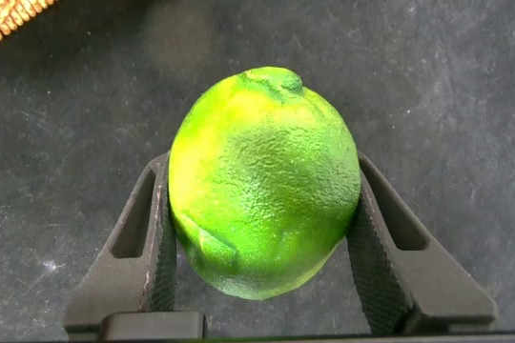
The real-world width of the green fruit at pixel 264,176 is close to 5.5 cm.
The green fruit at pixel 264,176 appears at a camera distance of 7.3 cm.
